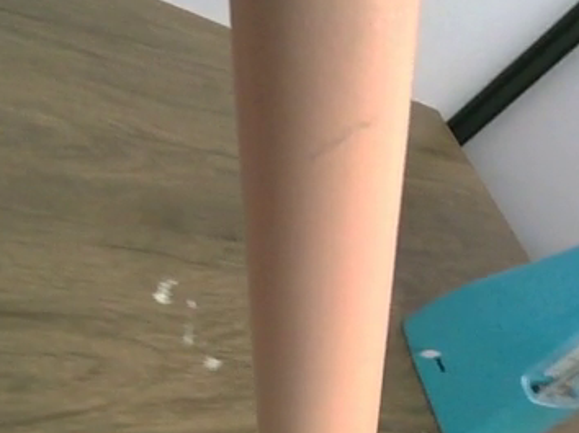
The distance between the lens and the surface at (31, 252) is 12.0 inches.
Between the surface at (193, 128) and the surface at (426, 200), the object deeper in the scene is the surface at (426, 200).
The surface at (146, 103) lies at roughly 17.3 inches from the camera.
